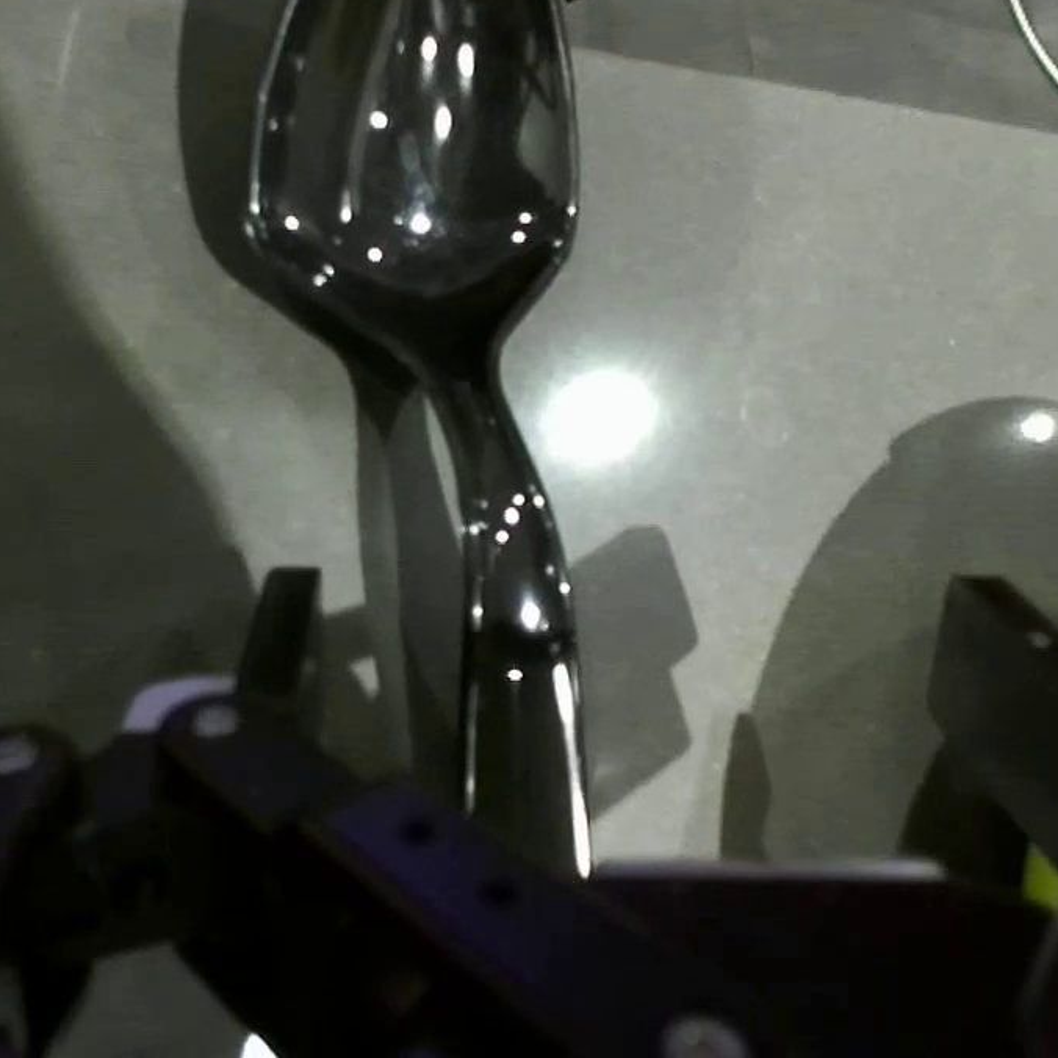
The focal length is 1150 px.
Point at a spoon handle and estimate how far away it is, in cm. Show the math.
Location: (523, 692)
Edge pixels: (466, 630), (574, 623)
Size in pixels = √((574 - 466)² + (630 - 623)²) = 108 px
True size ≈ 1.6 cm
Distance = focal length · true size / size in pixels = 1150 · 1.6 / 108 = 17.0 cm
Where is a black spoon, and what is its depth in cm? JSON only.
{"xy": [412, 179], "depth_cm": 16.8}
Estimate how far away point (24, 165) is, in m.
0.17
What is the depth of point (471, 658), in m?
0.16
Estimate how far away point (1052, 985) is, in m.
0.07
